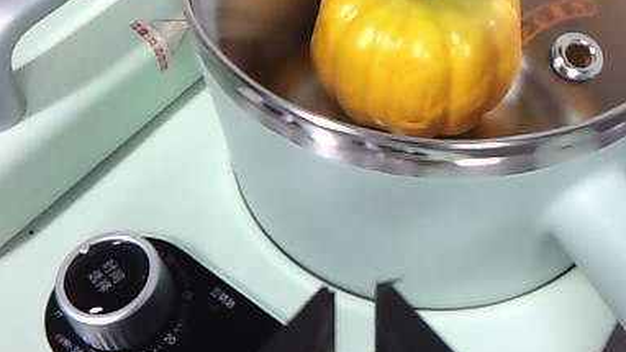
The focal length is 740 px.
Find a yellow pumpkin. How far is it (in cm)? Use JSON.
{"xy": [413, 45], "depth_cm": 25.6}
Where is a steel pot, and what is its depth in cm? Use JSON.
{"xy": [472, 218], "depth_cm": 20.1}
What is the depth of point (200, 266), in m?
0.258
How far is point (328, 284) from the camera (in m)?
0.255
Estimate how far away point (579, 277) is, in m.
0.252
